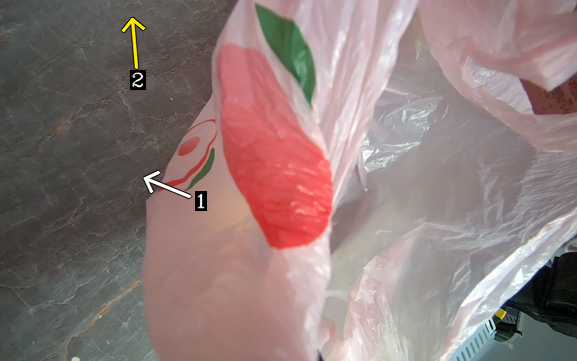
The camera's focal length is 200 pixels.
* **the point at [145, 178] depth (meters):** 0.225
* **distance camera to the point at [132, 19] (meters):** 0.240
